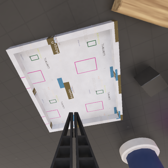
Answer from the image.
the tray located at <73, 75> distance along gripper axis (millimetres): 92
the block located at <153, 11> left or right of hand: right
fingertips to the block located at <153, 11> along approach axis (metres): 0.069
